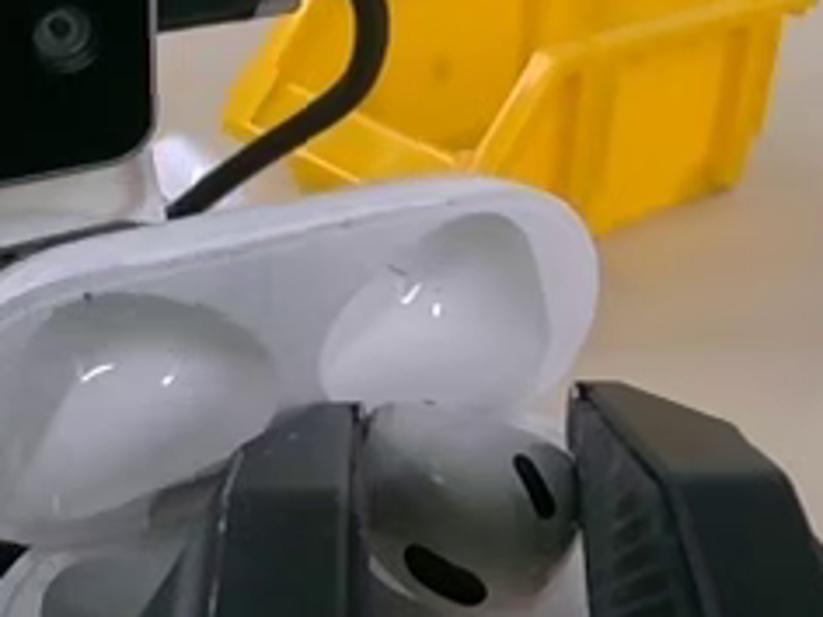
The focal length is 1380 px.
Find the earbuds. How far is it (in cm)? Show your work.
Pixel: (469, 535)
Endpoints: (462, 604), (476, 420)
Apparent size = sqrt((476 - 462)^2 + (604 - 420)^2) = 185 px
Physical size ≈ 1.3 cm
Depth = focal length * physical size / apparent size = 1380 * 1.3 / 185 = 9.7 cm
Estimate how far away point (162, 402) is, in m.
0.108
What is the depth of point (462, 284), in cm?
11.2
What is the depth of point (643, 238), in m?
0.497
